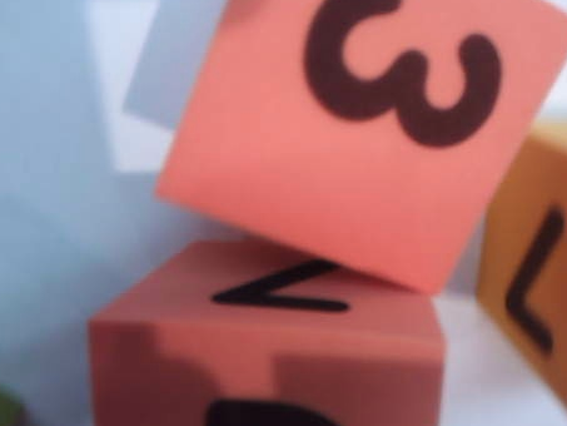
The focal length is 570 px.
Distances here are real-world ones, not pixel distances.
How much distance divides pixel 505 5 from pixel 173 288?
0.225ft

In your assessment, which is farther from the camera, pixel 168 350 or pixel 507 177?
pixel 507 177

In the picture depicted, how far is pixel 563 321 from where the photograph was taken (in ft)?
0.37

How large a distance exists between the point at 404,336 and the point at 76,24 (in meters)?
0.10

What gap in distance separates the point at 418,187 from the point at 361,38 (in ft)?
0.08

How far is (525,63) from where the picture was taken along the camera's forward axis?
0.09 m

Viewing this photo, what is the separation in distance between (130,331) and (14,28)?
8.1 centimetres

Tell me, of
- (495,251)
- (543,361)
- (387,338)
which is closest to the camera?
(387,338)

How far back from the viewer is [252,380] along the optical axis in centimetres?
8.1

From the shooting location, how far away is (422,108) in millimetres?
86

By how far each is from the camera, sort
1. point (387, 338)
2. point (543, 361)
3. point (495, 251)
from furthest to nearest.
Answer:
point (495, 251), point (543, 361), point (387, 338)

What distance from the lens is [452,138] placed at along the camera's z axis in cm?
8.8

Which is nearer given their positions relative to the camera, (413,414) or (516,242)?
(413,414)

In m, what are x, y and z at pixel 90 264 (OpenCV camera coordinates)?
(-0.047, 0.013, 0.145)

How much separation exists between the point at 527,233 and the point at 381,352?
6.6 centimetres

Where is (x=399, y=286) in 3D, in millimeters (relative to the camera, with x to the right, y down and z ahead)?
(21, 13, 101)

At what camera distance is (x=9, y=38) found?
127 millimetres

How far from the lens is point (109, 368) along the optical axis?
3.25 inches

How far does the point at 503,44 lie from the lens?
0.08m

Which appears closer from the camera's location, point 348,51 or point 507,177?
point 348,51

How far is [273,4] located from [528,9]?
0.04 m

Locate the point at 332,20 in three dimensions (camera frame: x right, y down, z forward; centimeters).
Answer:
(0.7, -2.8, 8.1)

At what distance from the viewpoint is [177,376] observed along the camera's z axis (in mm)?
82
